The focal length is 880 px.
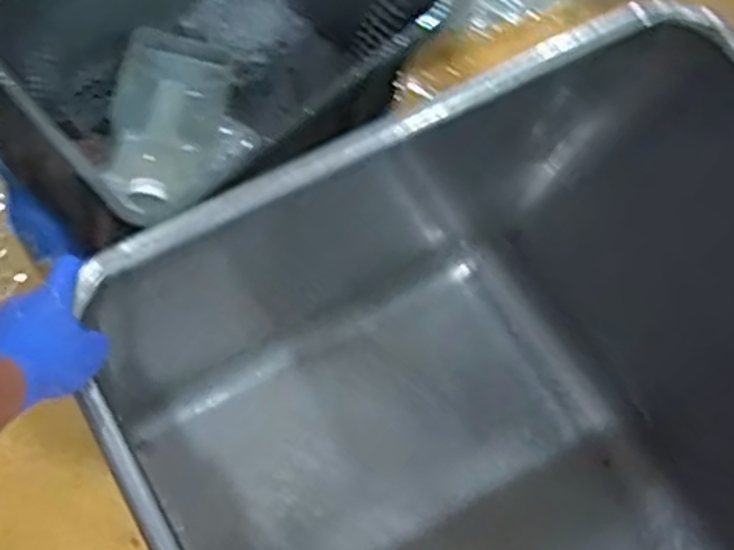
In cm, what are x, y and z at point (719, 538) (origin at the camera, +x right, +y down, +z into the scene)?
(40.4, 31.1, 114.7)

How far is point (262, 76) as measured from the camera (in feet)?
4.12

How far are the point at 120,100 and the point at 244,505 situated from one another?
0.55 m

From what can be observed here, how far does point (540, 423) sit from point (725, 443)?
0.691 feet

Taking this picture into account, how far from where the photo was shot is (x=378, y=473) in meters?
1.19

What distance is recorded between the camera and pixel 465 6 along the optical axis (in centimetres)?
173.2

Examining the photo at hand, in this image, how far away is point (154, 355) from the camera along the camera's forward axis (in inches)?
43.38

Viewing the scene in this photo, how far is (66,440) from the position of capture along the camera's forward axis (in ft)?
3.96

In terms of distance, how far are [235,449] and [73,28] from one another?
60.3 cm

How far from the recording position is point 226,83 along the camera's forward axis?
1180 millimetres

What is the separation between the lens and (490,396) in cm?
123.6

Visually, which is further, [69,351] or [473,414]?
[473,414]

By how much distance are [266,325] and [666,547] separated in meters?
0.59

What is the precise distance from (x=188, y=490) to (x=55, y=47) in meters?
0.61

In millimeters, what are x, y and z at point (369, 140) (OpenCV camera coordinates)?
(-2, -113, 747)

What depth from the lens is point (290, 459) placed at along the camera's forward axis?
3.818 feet

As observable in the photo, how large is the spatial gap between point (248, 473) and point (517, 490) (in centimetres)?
34.9

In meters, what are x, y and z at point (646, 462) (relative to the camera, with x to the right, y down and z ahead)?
(0.342, 0.237, 1.209)

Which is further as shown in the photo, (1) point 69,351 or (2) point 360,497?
(2) point 360,497

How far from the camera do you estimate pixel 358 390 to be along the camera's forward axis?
3.968 ft
